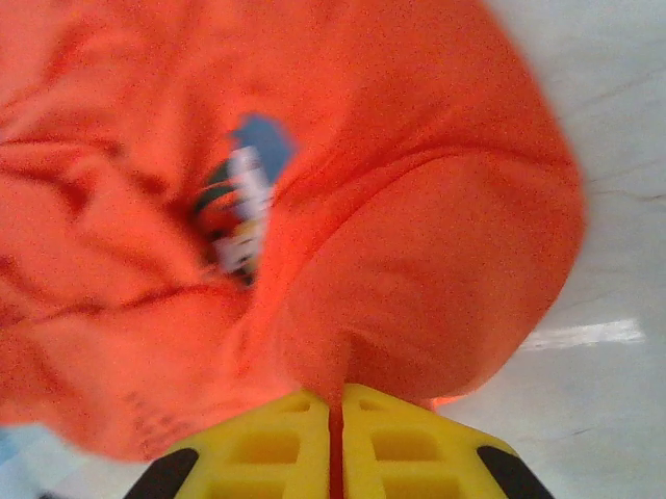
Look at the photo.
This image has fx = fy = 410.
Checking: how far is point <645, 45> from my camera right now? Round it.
About 11 cm

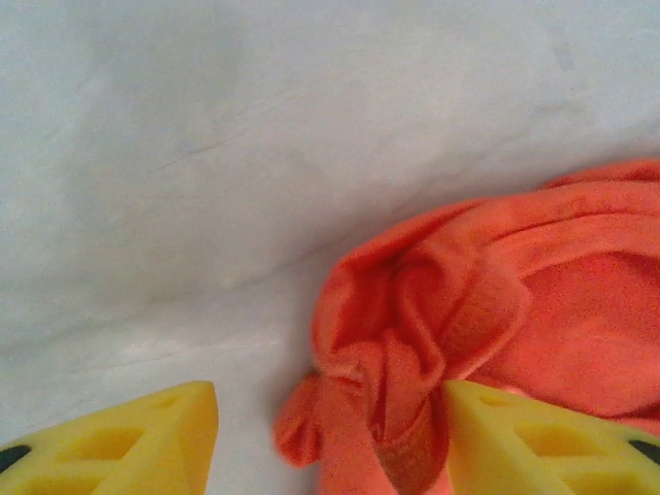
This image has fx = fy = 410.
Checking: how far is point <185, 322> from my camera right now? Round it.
About 11 cm

